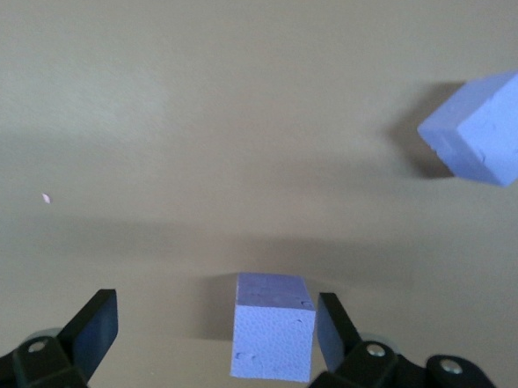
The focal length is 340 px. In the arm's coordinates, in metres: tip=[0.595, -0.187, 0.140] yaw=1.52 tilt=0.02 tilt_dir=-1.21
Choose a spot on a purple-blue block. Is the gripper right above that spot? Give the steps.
Purple-blue block: at (274, 311)
Where the gripper would land: (231, 234)
Offset right in the image ~ 0.033 m
Offset up in the image ~ -0.044 m
Image right, in the arm's axes = (cos(yaw), sin(yaw)) = (cos(1.52), sin(1.52)) = (0.051, 0.999)
Image up, in the arm's axes = (-sin(yaw), cos(yaw)) = (-0.999, 0.051)
Move = offset right * image right + offset up * image up = 0.033 * (0.051, 0.999) + (-0.044) * (-0.999, 0.051) = (0.046, 0.031) m
Target = tip + move = (0.595, -0.187) + (0.046, 0.031) = (0.641, -0.156) m
Distance to move = sqrt(0.046**2 + 0.031**2) = 0.055 m
Lined up (within 0.02 m)? 0.055 >= 0.02, so no
